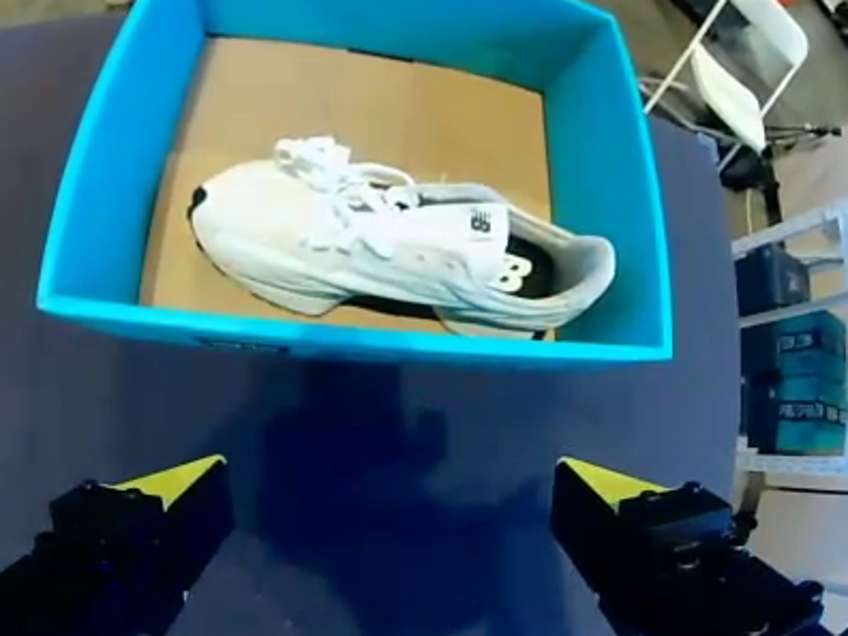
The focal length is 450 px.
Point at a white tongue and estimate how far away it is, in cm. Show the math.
Pixel: (472, 230)
Endpoints: (414, 243), (506, 243)
Size in pixels = 506 - 414 = 92 px
Real size ~ 5.3 cm
Depth = focal length * real size / size in pixels = 450 * 5.3 / 92 = 25.9 cm
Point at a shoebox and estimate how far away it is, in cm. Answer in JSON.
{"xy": [452, 69], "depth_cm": 41.2}
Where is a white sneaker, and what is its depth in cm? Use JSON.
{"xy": [313, 230], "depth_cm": 27.1}
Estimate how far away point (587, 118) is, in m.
0.354
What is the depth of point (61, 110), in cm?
32.0
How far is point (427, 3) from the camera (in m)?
0.325
